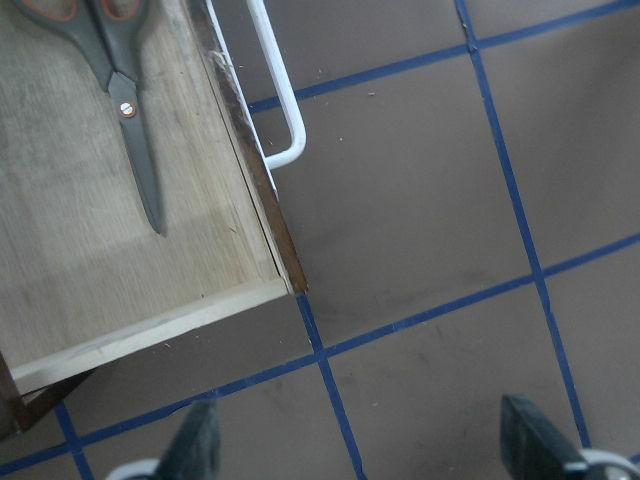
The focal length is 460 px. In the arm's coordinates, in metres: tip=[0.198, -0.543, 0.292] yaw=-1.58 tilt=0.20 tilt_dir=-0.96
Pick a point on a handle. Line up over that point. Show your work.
Handle: pixel (76, 27)
Going straight down, the gripper lands at: (288, 306)
Offset right in the image ≈ -0.139 m
Offset up in the image ≈ 0.194 m
Image right, in the arm's axes = (cos(yaw), sin(yaw)) = (cos(-1.58), sin(-1.58)) = (-0.009, -1.000)
Image up, in the arm's axes = (-sin(yaw), cos(yaw)) = (1.000, -0.009)
Move = offset right × image right + offset up × image up = -0.139 × (-0.009, -1.000) + 0.194 × (1.000, -0.009) = (0.195, 0.137) m
Target = tip + move = (0.198, -0.543) + (0.195, 0.137) = (0.393, -0.406) m
Length of the move = √(0.195² + 0.137²) = 0.238 m
Lined up already (within 0.02 m)? 0.238 ≥ 0.02, so no
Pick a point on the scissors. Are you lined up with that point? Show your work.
Scissors: pixel (101, 34)
Going straight down, the gripper lands at: (288, 306)
Offset right in the image ≈ -0.125 m
Offset up in the image ≈ 0.193 m
Image right, in the arm's axes = (cos(yaw), sin(yaw)) = (cos(-1.58), sin(-1.58)) = (-0.009, -1.000)
Image up, in the arm's axes = (-sin(yaw), cos(yaw)) = (1.000, -0.009)
Move = offset right × image right + offset up × image up = -0.125 × (-0.009, -1.000) + 0.193 × (1.000, -0.009) = (0.194, 0.123) m
Target = tip + move = (0.198, -0.543) + (0.194, 0.123) = (0.392, -0.420) m
Length of the move = √(0.194² + 0.123²) = 0.230 m
Lined up (within 0.02 m)? 0.230 ≥ 0.02, so no
